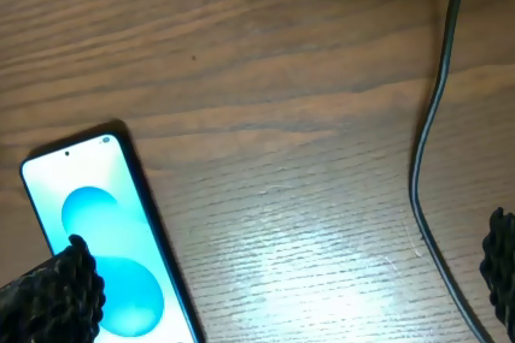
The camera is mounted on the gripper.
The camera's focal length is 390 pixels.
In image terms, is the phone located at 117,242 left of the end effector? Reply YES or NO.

YES

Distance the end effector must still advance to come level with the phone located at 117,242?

116 millimeters

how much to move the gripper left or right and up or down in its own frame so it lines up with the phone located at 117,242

left by 99 millimeters, down by 94 millimeters

